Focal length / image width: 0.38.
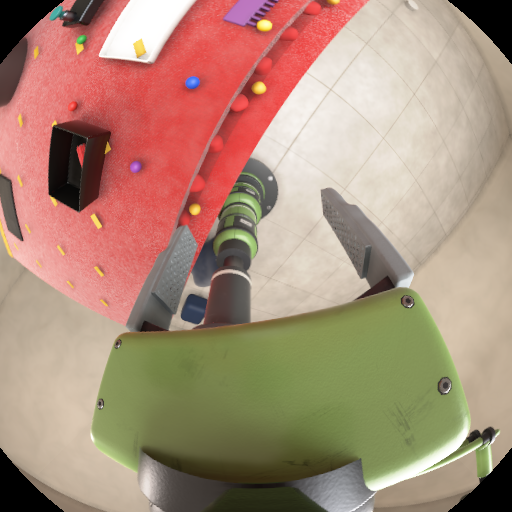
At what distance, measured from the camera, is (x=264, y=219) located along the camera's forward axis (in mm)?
1240

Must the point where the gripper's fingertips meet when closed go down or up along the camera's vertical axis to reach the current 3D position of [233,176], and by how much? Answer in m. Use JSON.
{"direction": "up", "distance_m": 0.155}

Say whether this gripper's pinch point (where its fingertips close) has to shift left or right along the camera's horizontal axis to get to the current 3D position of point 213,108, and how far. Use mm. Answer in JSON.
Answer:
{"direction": "left", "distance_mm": 75}

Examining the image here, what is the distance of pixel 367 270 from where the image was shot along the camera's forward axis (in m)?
0.08

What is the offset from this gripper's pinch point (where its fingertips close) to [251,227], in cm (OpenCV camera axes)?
(-1.4, -7.1, 52.4)

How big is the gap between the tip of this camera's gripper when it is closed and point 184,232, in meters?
0.05

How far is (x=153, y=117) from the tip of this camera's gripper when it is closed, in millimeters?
334

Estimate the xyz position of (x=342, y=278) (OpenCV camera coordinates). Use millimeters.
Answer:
(783, 204, 1617)

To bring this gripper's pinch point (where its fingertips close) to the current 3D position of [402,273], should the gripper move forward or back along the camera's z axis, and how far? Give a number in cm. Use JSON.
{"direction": "back", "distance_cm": 8.6}

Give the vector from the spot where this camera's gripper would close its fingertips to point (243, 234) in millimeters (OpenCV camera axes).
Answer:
(-39, -40, 470)

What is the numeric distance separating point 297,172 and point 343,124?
1.355 feet

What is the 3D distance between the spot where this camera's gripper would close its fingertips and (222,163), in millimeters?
319

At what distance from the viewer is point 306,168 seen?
1.02 m

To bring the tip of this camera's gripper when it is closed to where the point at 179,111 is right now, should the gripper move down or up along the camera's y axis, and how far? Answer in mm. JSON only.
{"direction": "up", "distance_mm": 240}

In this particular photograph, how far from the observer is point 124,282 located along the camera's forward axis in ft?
1.83

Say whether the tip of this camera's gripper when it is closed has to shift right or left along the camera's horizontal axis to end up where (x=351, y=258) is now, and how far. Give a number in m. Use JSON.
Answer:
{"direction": "right", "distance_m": 0.054}

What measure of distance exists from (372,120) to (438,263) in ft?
5.17

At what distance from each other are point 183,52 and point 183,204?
0.34m

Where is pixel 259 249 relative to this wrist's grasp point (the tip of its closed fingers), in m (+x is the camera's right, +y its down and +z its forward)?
(0.027, -0.019, 1.253)

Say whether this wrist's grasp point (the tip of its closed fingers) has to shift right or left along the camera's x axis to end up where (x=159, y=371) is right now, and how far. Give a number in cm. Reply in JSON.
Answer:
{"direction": "left", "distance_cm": 2.6}
